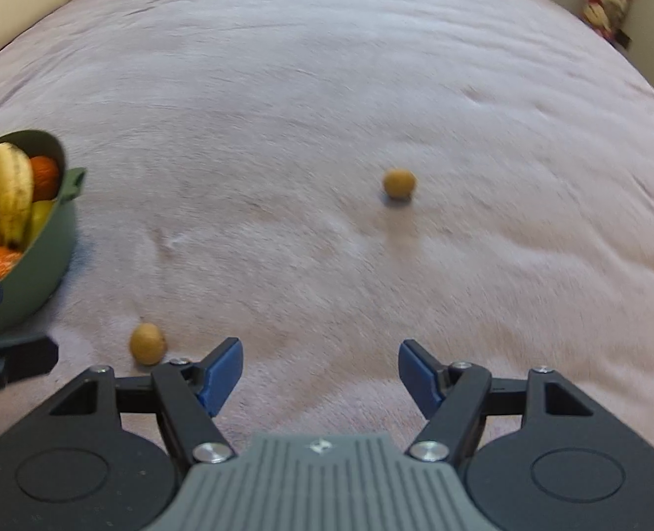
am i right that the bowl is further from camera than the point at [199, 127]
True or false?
False.
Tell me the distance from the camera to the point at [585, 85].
Approx. 0.496 meters.
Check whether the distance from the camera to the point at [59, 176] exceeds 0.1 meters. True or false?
True.
